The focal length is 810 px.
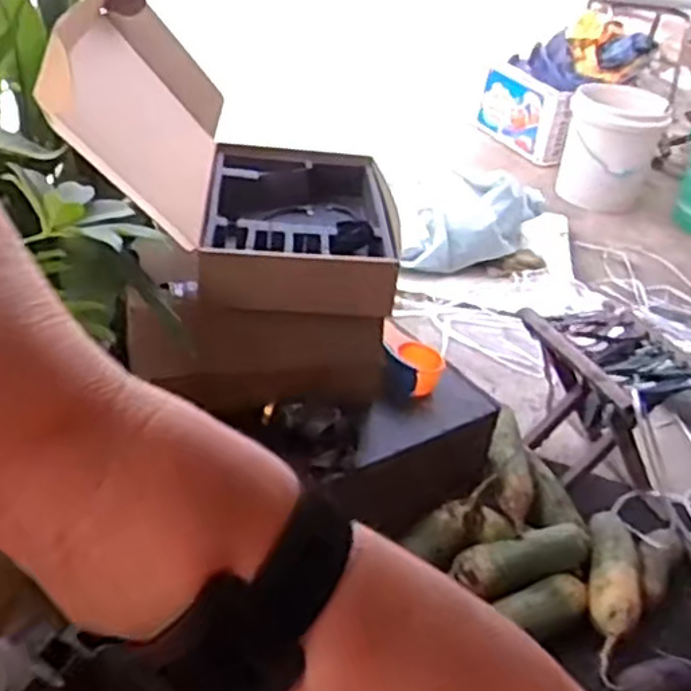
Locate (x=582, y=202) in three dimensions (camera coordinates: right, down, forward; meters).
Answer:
(0.673, -0.407, 2.323)

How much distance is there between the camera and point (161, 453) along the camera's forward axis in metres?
0.204

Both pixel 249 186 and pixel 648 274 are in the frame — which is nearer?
pixel 249 186

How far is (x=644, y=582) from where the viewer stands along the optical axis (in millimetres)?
1171

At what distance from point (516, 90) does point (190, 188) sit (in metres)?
1.721

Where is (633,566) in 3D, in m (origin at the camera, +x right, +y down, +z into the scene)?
(0.397, 0.304, 1.158)

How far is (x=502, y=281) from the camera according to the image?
77.44 inches

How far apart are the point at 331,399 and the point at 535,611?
0.391 metres

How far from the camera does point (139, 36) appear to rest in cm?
117.0

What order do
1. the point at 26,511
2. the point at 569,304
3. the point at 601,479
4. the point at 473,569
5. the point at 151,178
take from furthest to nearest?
the point at 569,304
the point at 601,479
the point at 473,569
the point at 151,178
the point at 26,511

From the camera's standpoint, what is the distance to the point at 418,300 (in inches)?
73.05

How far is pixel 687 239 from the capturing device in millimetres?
2085

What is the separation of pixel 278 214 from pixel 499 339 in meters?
0.638

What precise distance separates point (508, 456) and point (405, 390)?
206 millimetres

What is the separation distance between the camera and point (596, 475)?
140.6 centimetres

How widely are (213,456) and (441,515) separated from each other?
104.8cm

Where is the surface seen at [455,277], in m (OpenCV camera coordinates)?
(0.258, -0.161, 1.926)

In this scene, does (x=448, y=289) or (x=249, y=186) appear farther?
(x=448, y=289)

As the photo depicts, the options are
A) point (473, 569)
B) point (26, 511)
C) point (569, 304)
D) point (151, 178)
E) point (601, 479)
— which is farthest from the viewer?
point (569, 304)

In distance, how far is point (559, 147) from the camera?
2391mm

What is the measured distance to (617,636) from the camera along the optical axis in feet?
3.636

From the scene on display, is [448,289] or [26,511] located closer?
[26,511]

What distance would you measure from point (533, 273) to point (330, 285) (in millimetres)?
975
